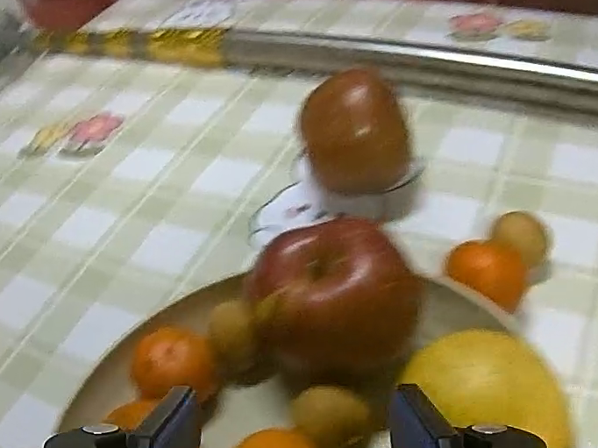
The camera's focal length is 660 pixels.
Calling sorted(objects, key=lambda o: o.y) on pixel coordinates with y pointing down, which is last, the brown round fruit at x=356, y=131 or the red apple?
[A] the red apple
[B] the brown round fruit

A

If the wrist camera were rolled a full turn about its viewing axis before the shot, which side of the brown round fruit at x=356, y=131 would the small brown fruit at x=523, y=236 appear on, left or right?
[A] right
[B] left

A

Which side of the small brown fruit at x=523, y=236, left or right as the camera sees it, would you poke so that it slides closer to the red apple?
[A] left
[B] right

B

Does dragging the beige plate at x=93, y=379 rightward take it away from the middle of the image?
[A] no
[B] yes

A

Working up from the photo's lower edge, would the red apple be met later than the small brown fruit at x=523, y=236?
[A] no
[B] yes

A

